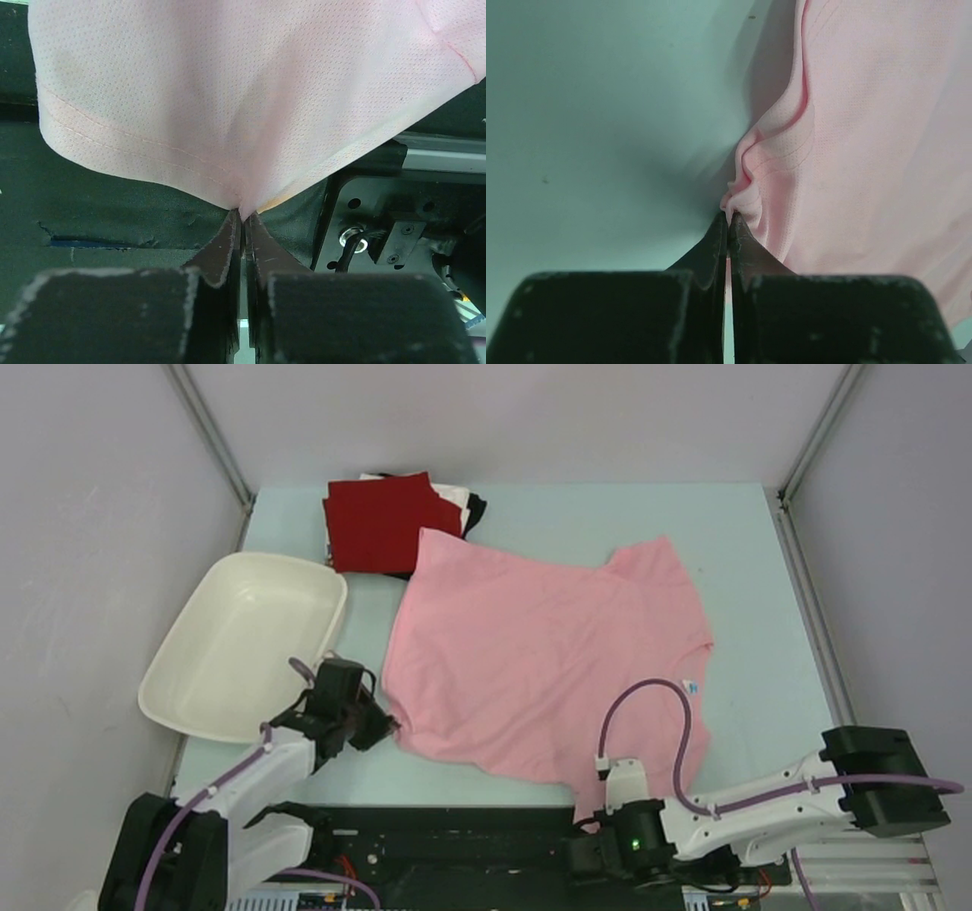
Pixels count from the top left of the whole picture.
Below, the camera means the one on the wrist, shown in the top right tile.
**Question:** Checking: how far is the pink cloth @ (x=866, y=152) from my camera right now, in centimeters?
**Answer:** 18.1 centimeters

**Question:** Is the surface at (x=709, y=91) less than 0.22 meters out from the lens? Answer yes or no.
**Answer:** yes

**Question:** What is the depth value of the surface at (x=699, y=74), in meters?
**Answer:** 0.116 meters

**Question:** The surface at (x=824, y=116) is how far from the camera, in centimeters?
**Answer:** 15.3 centimeters

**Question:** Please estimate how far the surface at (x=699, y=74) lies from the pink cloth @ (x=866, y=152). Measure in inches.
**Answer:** 4.6 inches

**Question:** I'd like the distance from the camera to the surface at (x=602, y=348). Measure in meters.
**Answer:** 0.029 meters

